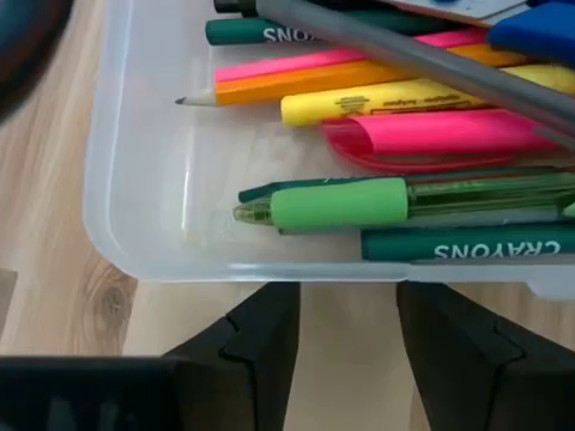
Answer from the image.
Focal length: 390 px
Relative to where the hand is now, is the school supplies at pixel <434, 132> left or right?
Right.

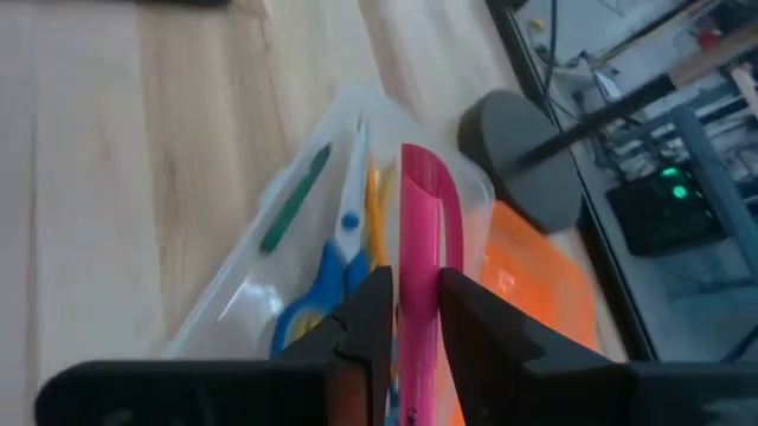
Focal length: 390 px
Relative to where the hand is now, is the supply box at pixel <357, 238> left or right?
Left.

